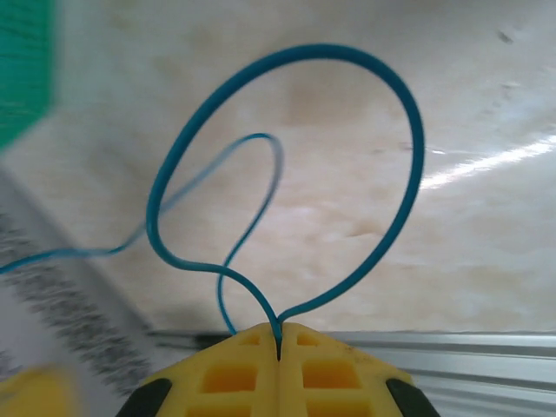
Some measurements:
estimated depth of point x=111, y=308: 63.7 centimetres
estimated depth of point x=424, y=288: 20.2 centimetres
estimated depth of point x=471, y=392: 23.4 centimetres
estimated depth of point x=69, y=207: 47.7 centimetres
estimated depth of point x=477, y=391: 23.0 centimetres
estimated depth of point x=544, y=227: 14.4 centimetres
